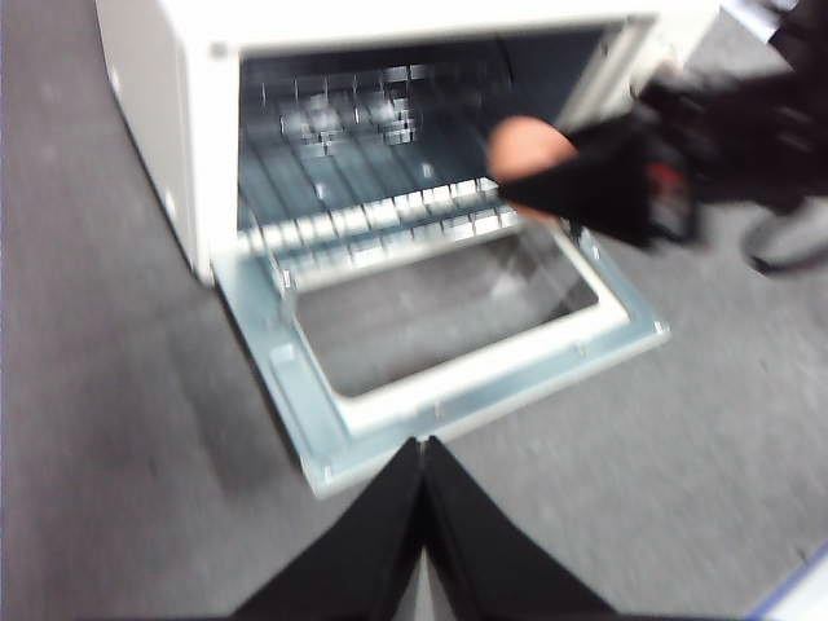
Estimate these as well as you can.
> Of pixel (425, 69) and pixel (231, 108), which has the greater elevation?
It's pixel (231, 108).
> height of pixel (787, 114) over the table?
It's 23.6 centimetres up.
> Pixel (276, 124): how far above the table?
Its height is 1.6 centimetres.
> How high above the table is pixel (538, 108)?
It's 9.2 centimetres up.
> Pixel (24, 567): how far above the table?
Its height is 0.0 centimetres.
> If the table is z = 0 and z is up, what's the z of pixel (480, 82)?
Its height is 5.5 centimetres.
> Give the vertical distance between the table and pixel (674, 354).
Its height is 0.0 centimetres.
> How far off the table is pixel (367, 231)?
It's 3.8 centimetres up.
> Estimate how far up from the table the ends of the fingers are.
The tips are 24.2 centimetres up.
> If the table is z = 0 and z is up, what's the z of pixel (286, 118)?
Its height is 1.8 centimetres.
